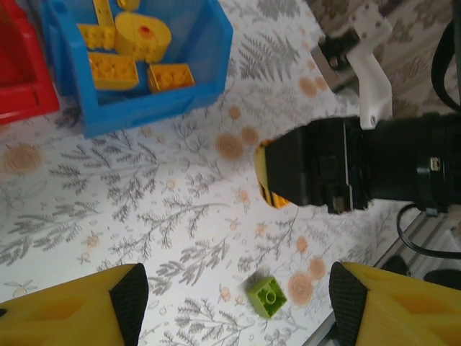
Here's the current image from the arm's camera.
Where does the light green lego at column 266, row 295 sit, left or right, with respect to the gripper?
right
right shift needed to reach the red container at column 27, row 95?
No
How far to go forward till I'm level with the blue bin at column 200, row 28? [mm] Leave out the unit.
265
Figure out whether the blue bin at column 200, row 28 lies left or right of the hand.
left
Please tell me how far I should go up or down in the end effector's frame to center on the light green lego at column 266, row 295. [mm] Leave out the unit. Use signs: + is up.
-183
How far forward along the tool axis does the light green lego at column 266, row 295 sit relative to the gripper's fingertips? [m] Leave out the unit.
0.149
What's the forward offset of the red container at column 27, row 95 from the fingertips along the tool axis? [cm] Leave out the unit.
17.0
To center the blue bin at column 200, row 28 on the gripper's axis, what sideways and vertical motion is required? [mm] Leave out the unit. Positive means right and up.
[-37, 81]
